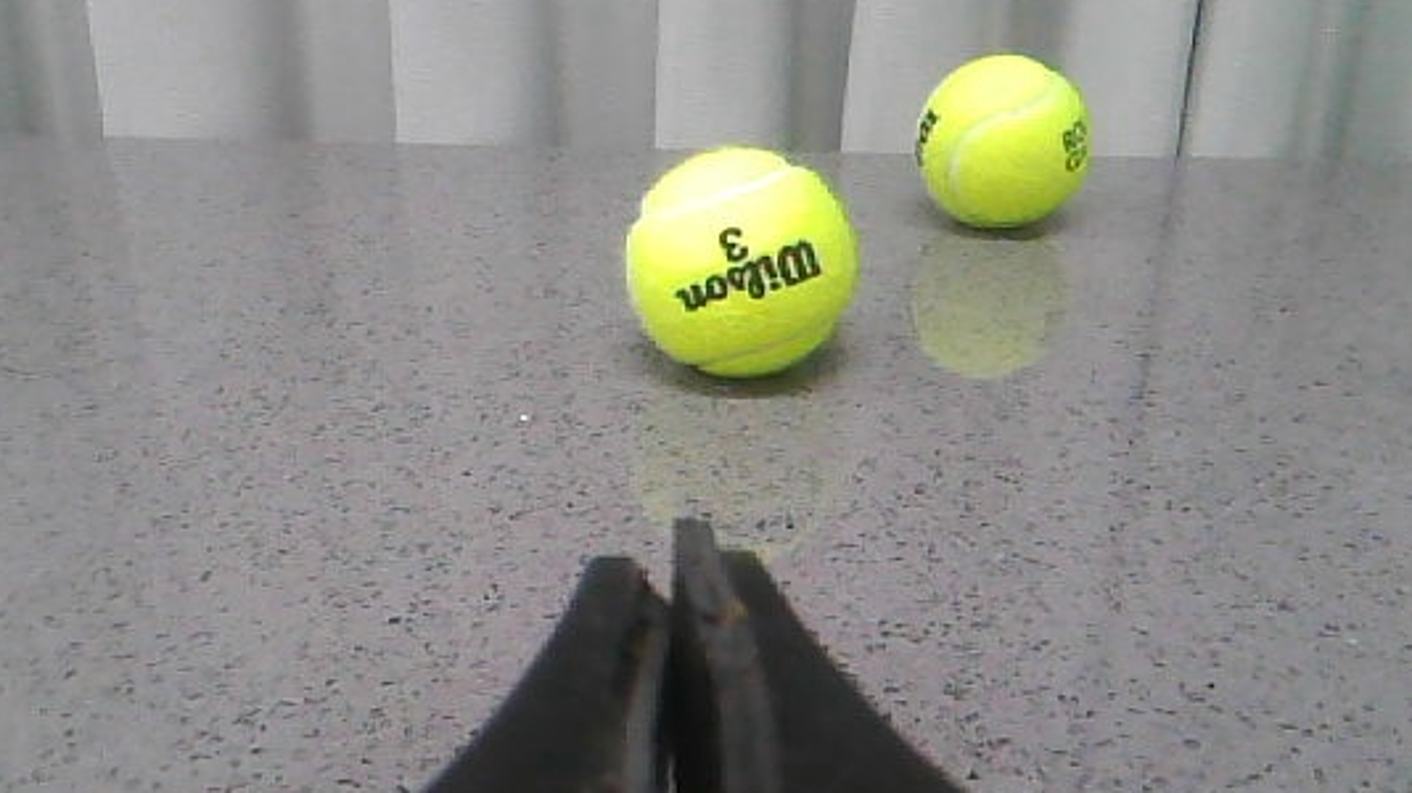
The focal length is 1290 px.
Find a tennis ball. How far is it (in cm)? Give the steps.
Location: (739, 263)
Endpoints: (625, 263), (860, 263)
Span in the image = 860 - 625 = 235 px
Physical span ≈ 7.1 cm
Depth = focal length * physical span / span in the image = 1290 * 7.1 / 235 = 39.0 cm
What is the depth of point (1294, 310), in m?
0.457
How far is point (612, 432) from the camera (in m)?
0.374
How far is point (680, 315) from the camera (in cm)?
38.3
